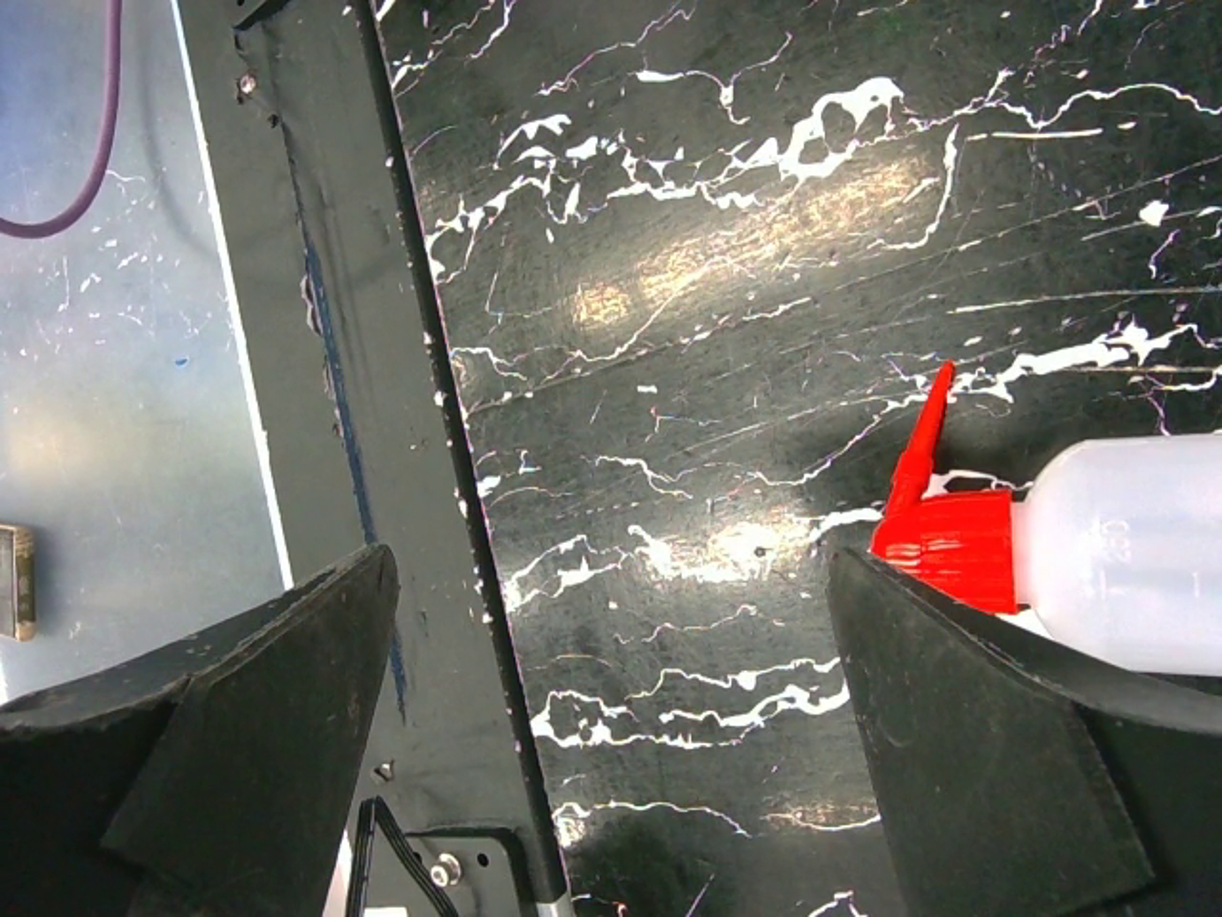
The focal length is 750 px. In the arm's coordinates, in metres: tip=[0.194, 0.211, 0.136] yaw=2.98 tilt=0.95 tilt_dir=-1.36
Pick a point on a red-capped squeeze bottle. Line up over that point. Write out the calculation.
Red-capped squeeze bottle: at (1127, 551)
Where the gripper would land: (782, 515)
Gap right in the picture ≈ 0.097 m
Gap up in the picture ≈ -0.002 m
Picture right, in the arm's axes = (cos(yaw), sin(yaw)) = (cos(2.98), sin(2.98)) = (-0.987, 0.161)
Picture up, in the arm's axes = (-sin(yaw), cos(yaw)) = (-0.161, -0.987)
Move = gap right × picture right + gap up × picture up = 0.097 × (-0.987, 0.161) + (-0.002) × (-0.161, -0.987) = (-0.095, 0.018) m
New position = tip + move = (0.194, 0.211) + (-0.095, 0.018) = (0.099, 0.229) m
Distance to move = √((-0.095)² + 0.018²) = 0.097 m
Lined up already (within 0.02 m)? 0.097 ≥ 0.02, so no
